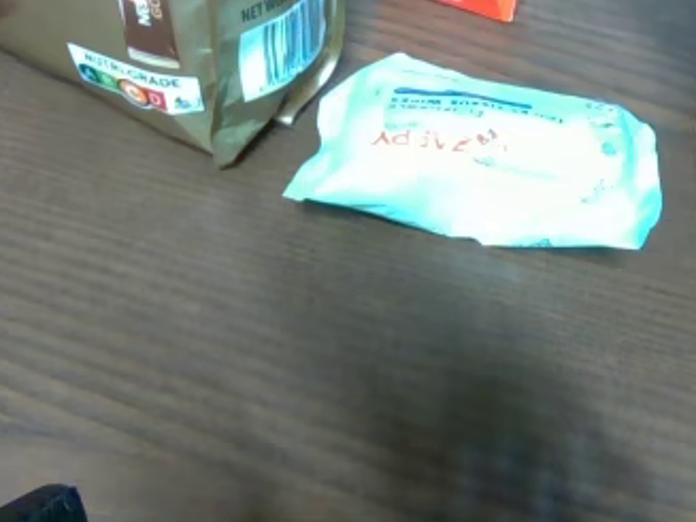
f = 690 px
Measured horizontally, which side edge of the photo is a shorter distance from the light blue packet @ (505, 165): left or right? right
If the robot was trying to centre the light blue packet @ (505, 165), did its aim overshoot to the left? yes
